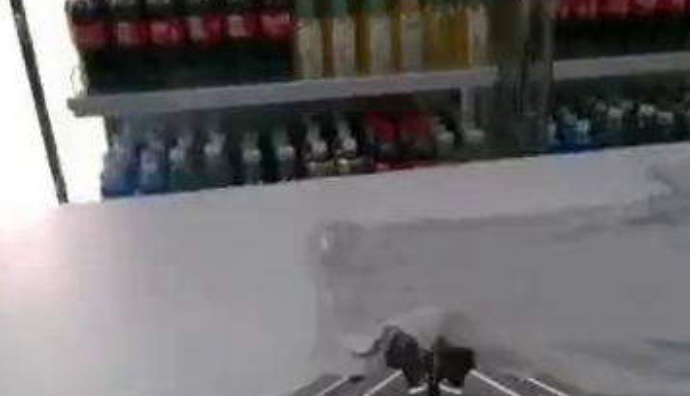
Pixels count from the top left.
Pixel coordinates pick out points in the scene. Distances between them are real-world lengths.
How far is the spot at pixel column 609, row 26 away from the spot at pixel column 335, row 123?
0.67 meters.
Tell me how far into the scene the spot at pixel column 304, row 74 sits, measured from the camera.
1.35 meters.
Distance from camera to the spot at pixel column 589, row 111: does it exceed 1.1 meters? Write 1 for yes and 0 for no.
1
What's the camera's distance to the spot at pixel column 609, row 26?
1.40 meters.
How far is the spot at pixel column 300, row 127 to the spot at pixel column 381, row 162?
0.25 meters.
